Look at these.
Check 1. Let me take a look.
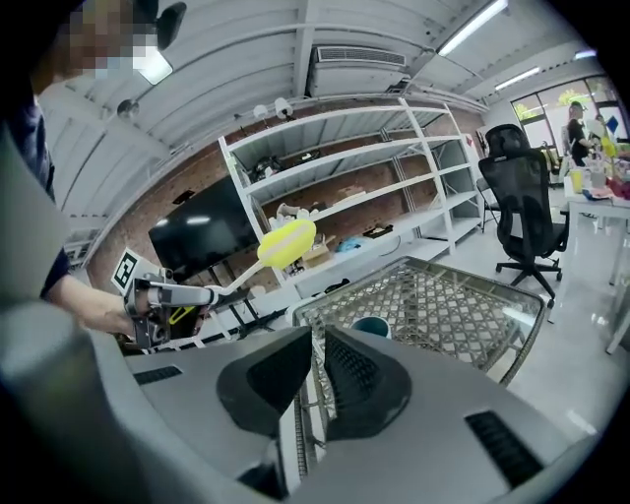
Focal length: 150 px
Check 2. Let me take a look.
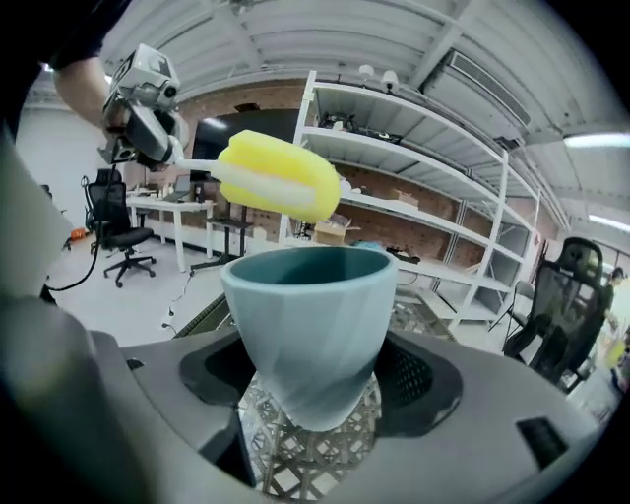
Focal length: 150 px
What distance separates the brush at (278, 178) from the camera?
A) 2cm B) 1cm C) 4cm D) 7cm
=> D
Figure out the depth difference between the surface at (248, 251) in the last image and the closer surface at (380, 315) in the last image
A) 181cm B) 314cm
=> A
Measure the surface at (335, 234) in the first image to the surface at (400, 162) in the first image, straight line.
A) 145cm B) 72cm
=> A
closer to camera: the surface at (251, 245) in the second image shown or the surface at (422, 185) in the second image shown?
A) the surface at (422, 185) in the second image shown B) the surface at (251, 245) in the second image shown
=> A
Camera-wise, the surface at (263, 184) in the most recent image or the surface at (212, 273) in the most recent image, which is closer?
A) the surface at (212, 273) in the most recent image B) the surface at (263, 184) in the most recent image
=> B
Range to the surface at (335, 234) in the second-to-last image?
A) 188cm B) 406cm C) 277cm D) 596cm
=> A
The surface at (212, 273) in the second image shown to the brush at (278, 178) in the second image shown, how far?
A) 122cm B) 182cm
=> B
